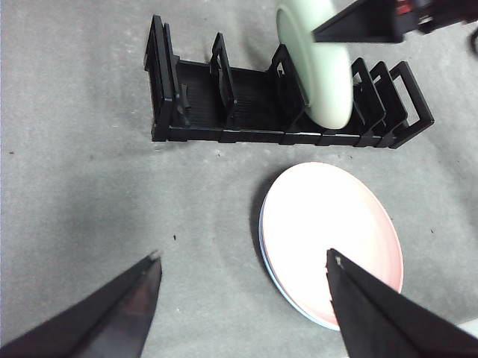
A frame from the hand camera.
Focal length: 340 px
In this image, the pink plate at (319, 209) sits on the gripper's right.
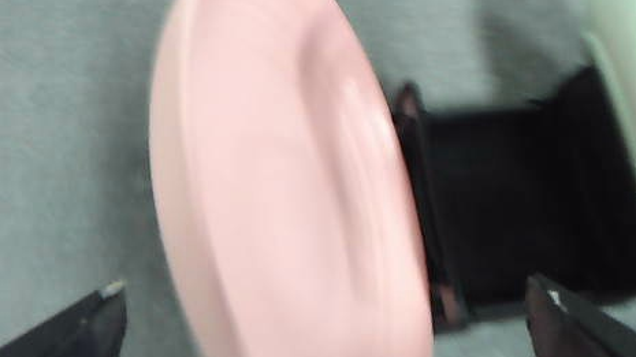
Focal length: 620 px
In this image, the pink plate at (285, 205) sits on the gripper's left.
